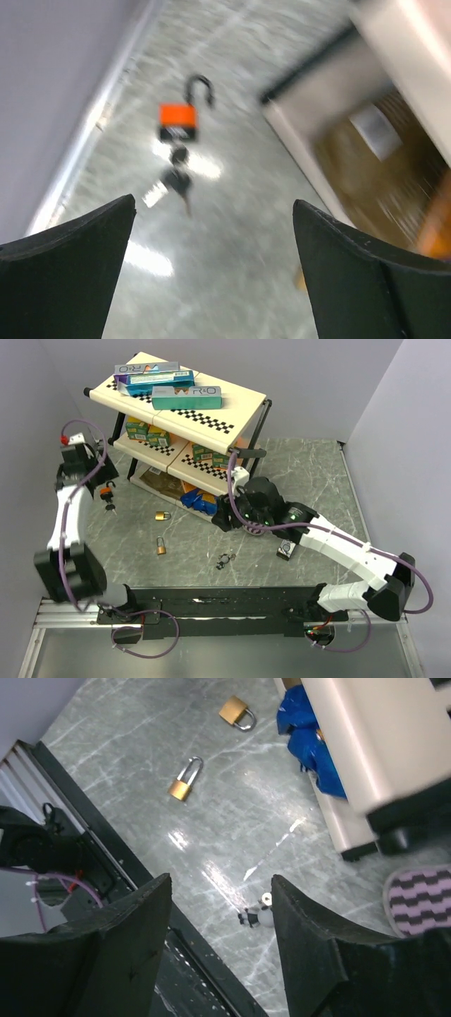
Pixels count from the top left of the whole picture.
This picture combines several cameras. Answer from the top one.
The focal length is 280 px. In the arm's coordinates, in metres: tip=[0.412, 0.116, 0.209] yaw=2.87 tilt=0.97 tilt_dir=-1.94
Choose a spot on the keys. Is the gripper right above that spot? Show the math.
Keys: pixel (177, 180)
Going straight down, the gripper lands at: (199, 198)
Error right in the picture ≈ -0.027 m
Error up in the picture ≈ 0.020 m
Picture right, in the arm's axes = (cos(yaw), sin(yaw)) = (cos(2.87), sin(2.87)) = (-0.963, 0.268)
Picture up, in the arm's axes = (-sin(yaw), cos(yaw)) = (-0.268, -0.963)
Move = error right * picture right + error up * picture up = -0.027 * (-0.963, 0.268) + 0.020 * (-0.268, -0.963) = (0.021, -0.026) m
New position = tip + move = (0.412, 0.116) + (0.021, -0.026) = (0.433, 0.090) m
Length of the move = sqrt(0.021^2 + (-0.026)^2) = 0.033 m
Lined up (within 0.02 m)? 0.033 >= 0.02, so no
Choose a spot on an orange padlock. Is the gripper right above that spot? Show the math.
Orange padlock: pixel (177, 122)
Going straight down, the gripper lands at: (199, 198)
Error right in the picture ≈ -0.029 m
Error up in the picture ≈ 0.088 m
Picture right, in the arm's axes = (cos(yaw), sin(yaw)) = (cos(2.87), sin(2.87)) = (-0.963, 0.268)
Picture up, in the arm's axes = (-sin(yaw), cos(yaw)) = (-0.268, -0.963)
Move = error right * picture right + error up * picture up = -0.029 * (-0.963, 0.268) + 0.088 * (-0.268, -0.963) = (0.004, -0.093) m
New position = tip + move = (0.412, 0.116) + (0.004, -0.093) = (0.416, 0.023) m
Length of the move = sqrt(0.004^2 + (-0.093)^2) = 0.093 m
Lined up (within 0.02 m)? 0.093 >= 0.02, so no
